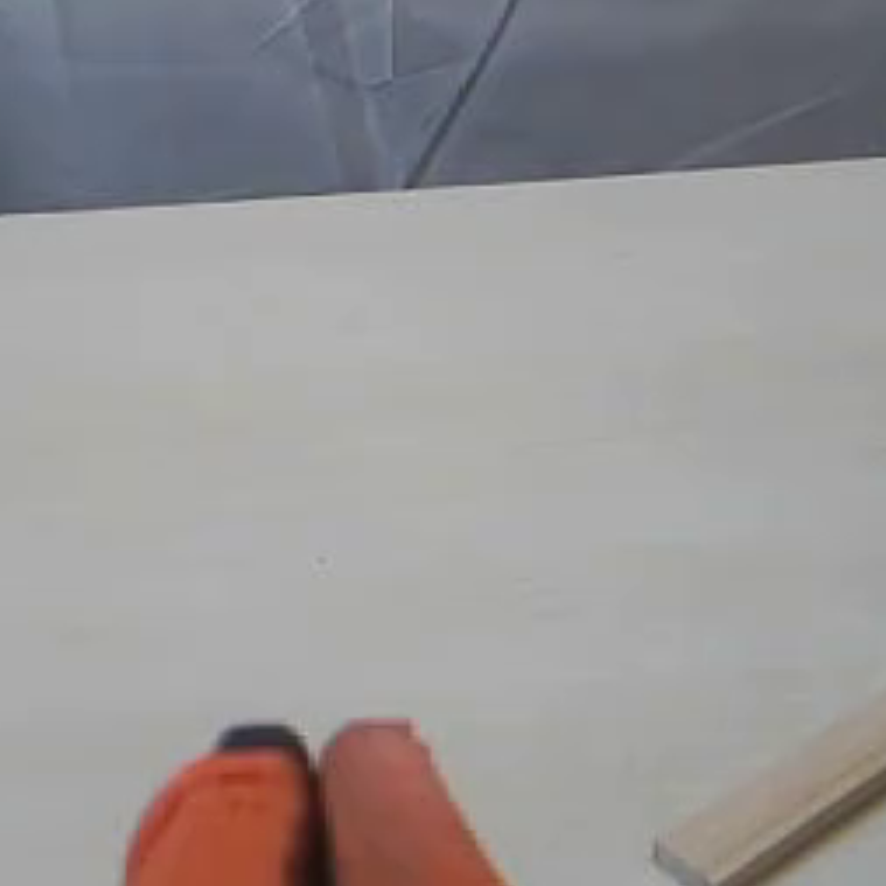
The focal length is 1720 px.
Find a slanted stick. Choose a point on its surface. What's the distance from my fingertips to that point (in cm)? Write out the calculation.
Where the fingertips would meet: at (326, 847), depth: about 12.0 cm
Slanted stick: at (845, 772), depth: about 38.7 cm
Forward = object depth - fingertip depth = 38.7 - 12.0 = 26.7 cm
Right of the fingertips: about 12.0 cm
Down from the fingertips: about 5.4 cm
Distance = sqrt(forward^2 + right^2 + down^2) = sqrt(26.7^2 + 12.0^2 + 5.4^2) = 29.8 cm
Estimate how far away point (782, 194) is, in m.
0.684
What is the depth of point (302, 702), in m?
0.419
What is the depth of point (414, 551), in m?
0.474
